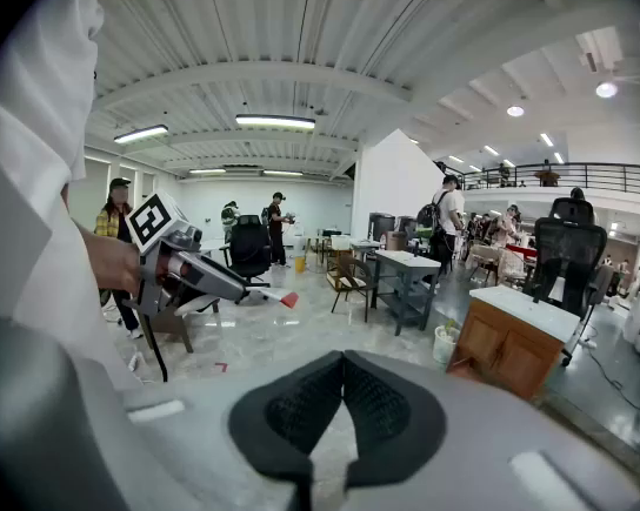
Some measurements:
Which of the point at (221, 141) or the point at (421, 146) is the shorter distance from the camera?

The point at (221, 141)

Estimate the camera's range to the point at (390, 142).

3.43 m

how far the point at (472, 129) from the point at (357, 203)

4.90 m

